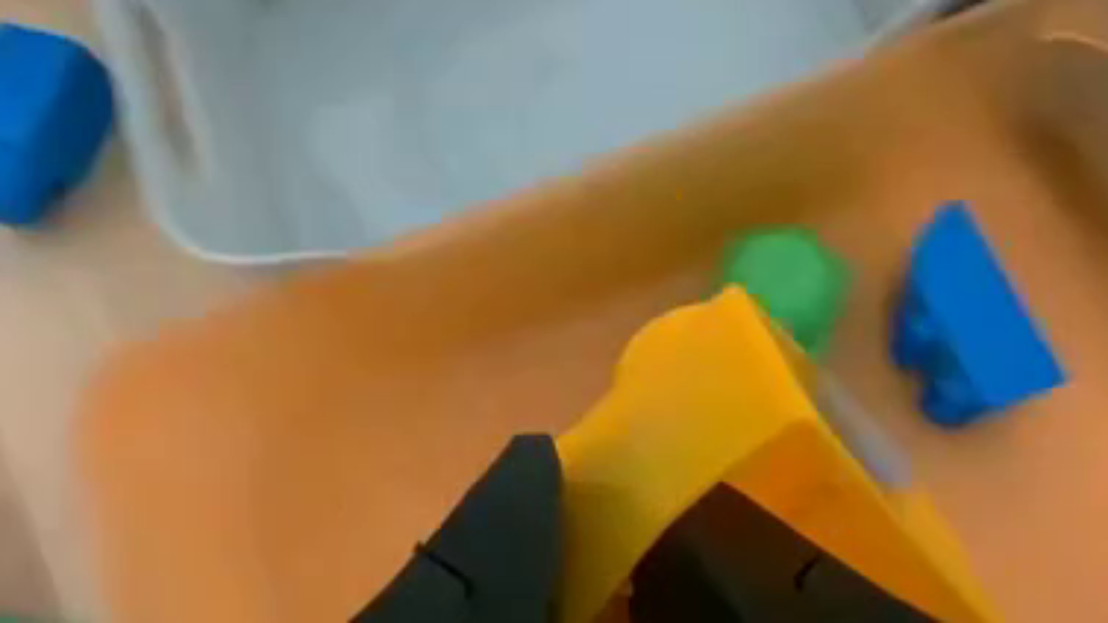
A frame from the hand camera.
- Using pixel coordinates with the origin at the top-left corner, does the green block @ column 786, row 265 have a smaller x value than the blue block @ column 968, row 339?
= yes
- From the camera's viewpoint, on which side of the blue block @ column 968, row 339 is the green block @ column 786, row 265 located: right or left?
= left
